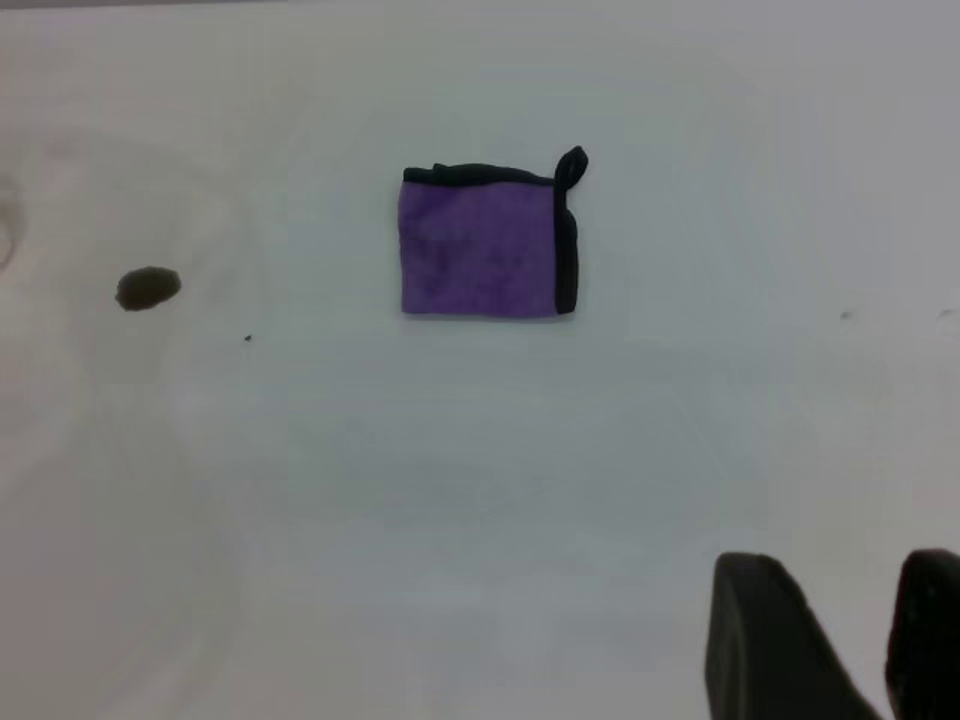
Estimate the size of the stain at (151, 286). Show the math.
Physical size: about 4.2 cm
Edge pixels: (116, 295), (180, 279)
Apparent size = sqrt((180 - 116)^2 + (295 - 279)^2) = 66 px
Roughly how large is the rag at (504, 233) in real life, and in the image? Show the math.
Physical size: about 11.8 cm
Edge pixels: (399, 233), (576, 233)
Apparent size = 576 - 399 = 177 px
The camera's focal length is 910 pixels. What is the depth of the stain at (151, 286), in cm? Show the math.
Depth = focal length * physical size / apparent size = 910 * 4.2 / 66 = 57.9 cm
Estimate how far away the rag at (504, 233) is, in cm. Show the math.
Depth = focal length * physical size / apparent size = 910 * 11.8 / 177 = 60.7 cm
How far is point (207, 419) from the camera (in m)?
0.552
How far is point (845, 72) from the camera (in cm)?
66.7
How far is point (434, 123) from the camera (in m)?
0.665
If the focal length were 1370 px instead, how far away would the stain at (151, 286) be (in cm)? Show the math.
Depth = focal length * physical size / apparent size = 1370 * 4.2 / 66 = 87.2 cm
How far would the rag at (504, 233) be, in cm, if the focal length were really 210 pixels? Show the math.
Depth = focal length * physical size / apparent size = 210 * 11.8 / 177 = 14.0 cm
